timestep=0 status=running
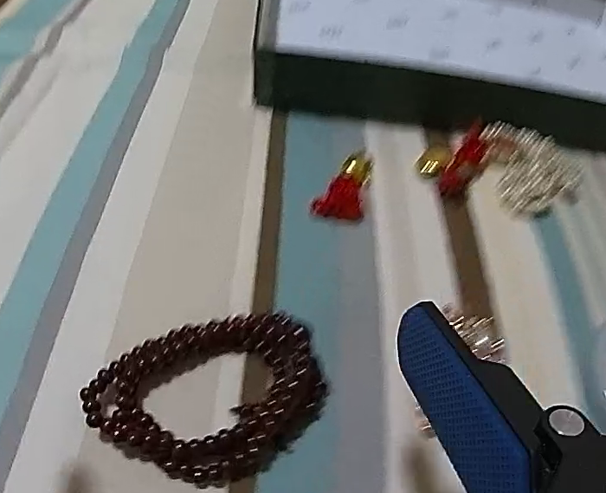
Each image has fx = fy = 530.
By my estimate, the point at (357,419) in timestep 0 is seventeen centimetres from the camera.
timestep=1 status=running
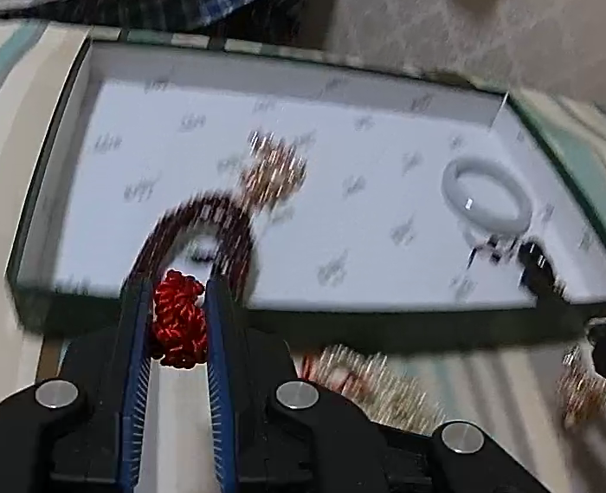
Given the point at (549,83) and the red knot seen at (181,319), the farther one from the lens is the point at (549,83).
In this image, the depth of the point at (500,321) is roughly twenty-four centimetres.
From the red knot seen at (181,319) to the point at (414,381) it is sixteen centimetres.
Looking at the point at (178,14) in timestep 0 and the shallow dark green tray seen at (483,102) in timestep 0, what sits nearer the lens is the shallow dark green tray seen at (483,102) in timestep 0.
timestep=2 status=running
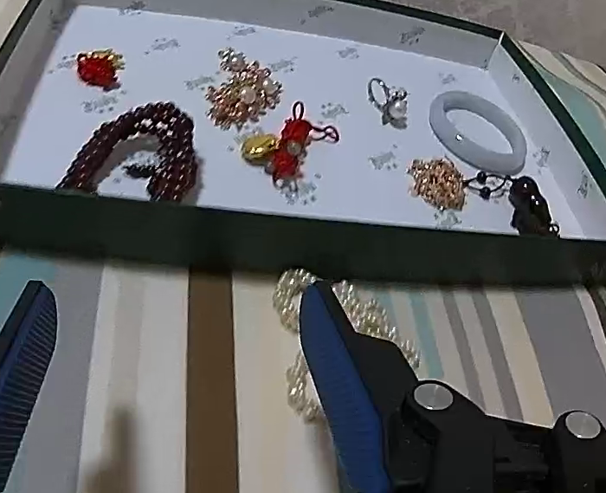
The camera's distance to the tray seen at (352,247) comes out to twenty centimetres.
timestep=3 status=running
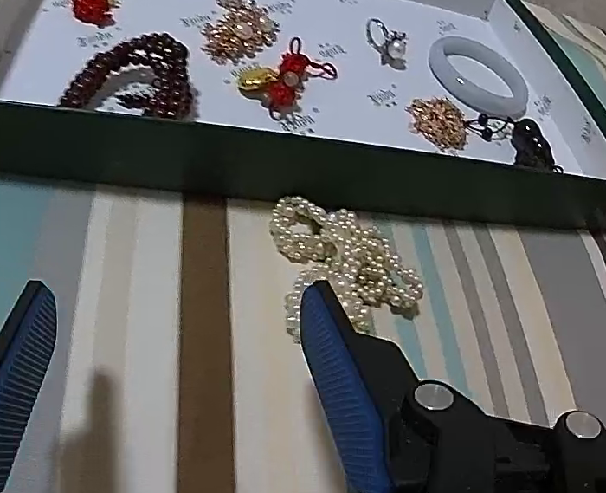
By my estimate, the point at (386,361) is ten centimetres from the camera.
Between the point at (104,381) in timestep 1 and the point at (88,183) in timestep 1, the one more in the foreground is the point at (104,381) in timestep 1.
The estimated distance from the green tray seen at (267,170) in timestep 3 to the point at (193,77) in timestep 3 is eight centimetres.
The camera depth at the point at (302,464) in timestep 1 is seven centimetres.
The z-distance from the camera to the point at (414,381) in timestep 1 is twenty-four centimetres.
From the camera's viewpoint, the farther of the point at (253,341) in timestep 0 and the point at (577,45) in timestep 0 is the point at (577,45) in timestep 0.
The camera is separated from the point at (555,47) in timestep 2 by eighty-three centimetres.
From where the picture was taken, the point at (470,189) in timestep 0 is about twenty-five centimetres away.
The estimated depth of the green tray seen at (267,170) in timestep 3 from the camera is nineteen centimetres.
